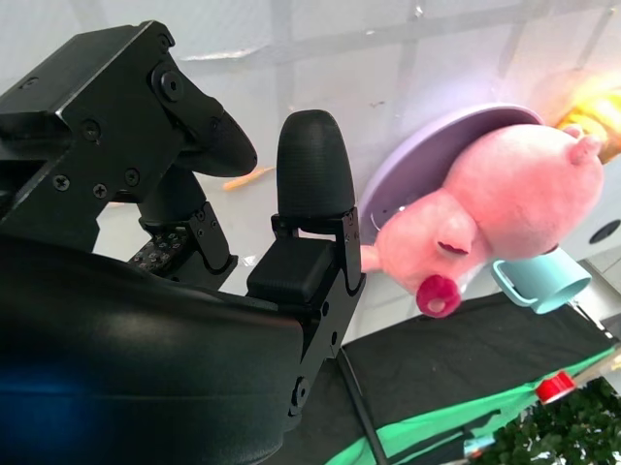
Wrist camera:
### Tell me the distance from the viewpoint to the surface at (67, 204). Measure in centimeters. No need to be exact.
7 cm, roughly.

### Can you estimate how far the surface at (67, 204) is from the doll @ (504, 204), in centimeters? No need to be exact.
Just about 27 cm.

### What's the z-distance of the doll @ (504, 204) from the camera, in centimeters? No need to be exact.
It's roughly 27 cm from the lens.

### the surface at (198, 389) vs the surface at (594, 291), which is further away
The surface at (594, 291) is further.

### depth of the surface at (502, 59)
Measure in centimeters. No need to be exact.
The camera is 29 cm from the surface at (502, 59).

